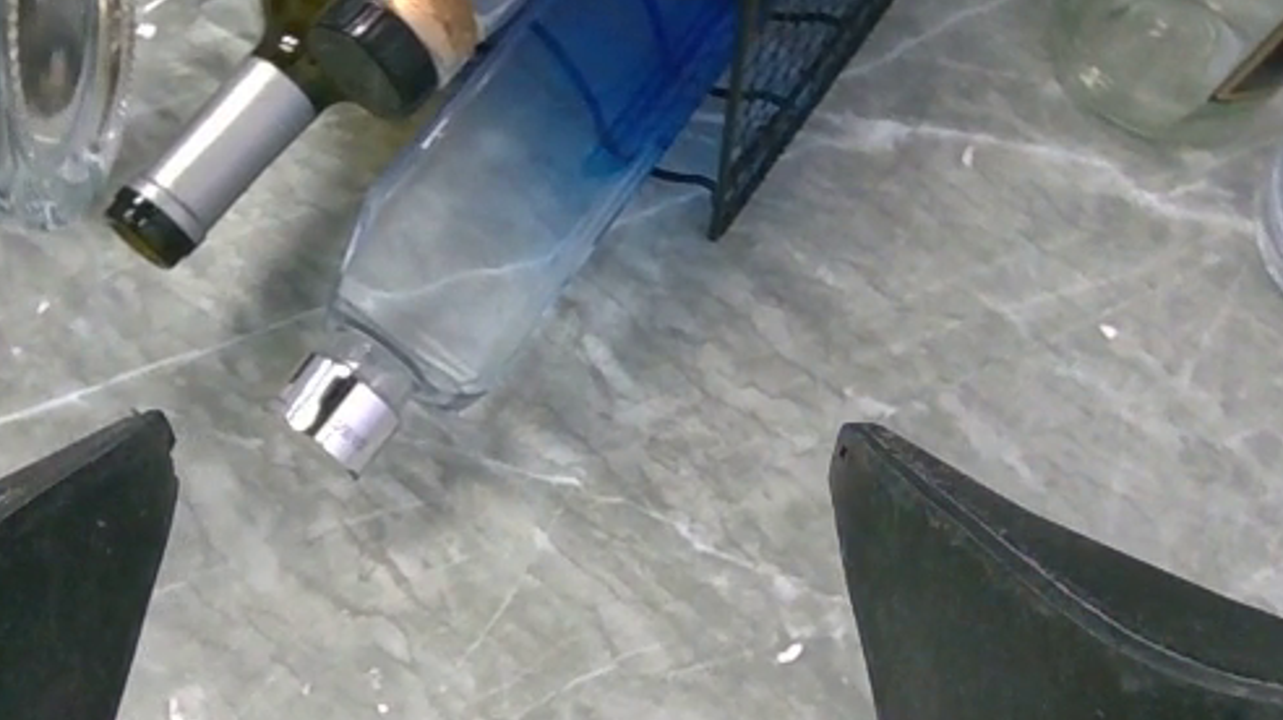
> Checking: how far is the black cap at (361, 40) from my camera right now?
0.230 metres.
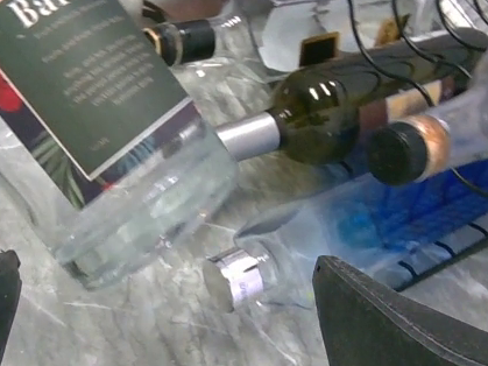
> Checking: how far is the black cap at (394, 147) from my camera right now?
0.221 metres.
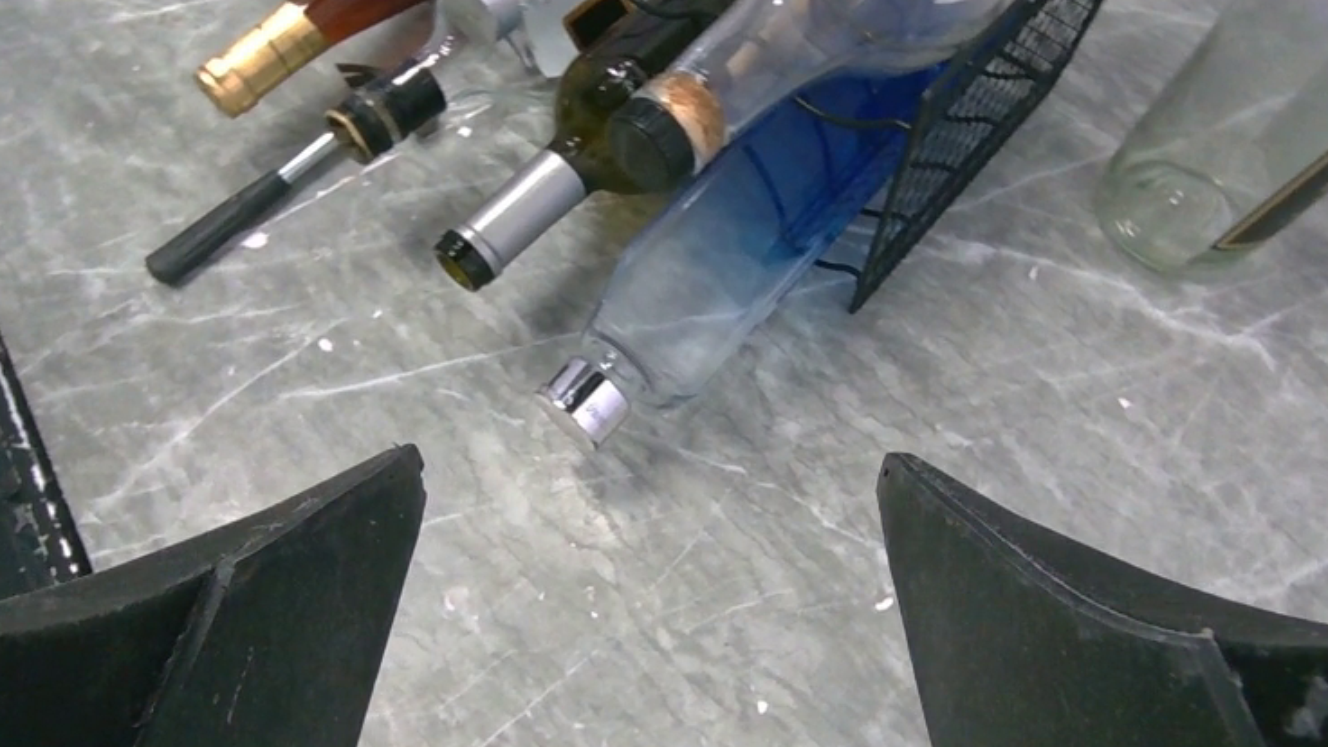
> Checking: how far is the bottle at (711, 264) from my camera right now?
0.312 metres.
